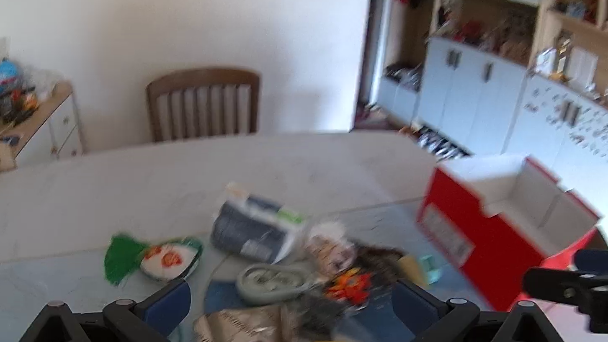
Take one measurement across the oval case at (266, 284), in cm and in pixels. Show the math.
Real span ≈ 8.5 cm
Edge pixels: (235, 284), (313, 284)
Span in pixels = 313 - 235 = 78 px
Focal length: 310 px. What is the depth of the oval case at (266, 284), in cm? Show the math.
Distance from the camera = focal length * real span / span in pixels = 310 * 8.5 / 78 = 33.8 cm
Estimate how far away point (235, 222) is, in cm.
37.5
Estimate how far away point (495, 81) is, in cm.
174.1
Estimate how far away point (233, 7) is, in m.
1.033
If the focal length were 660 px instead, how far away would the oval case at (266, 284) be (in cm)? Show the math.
Distance from the camera = focal length * real span / span in pixels = 660 * 8.5 / 78 = 71.9 cm
